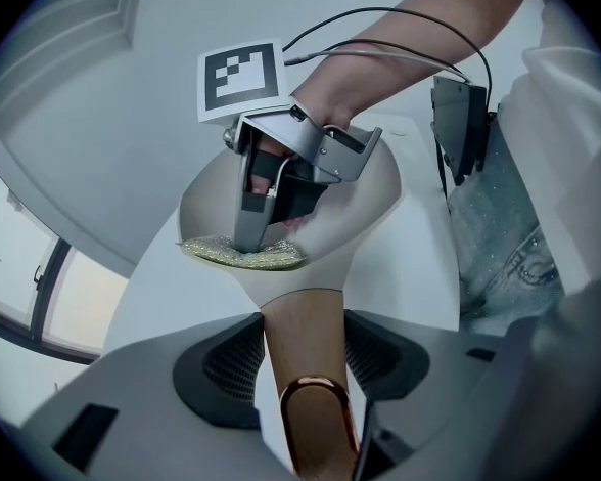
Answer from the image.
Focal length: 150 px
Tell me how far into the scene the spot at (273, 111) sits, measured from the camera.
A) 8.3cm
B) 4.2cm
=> A
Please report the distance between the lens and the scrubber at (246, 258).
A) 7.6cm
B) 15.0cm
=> B
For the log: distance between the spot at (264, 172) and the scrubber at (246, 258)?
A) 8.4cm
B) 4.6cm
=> A
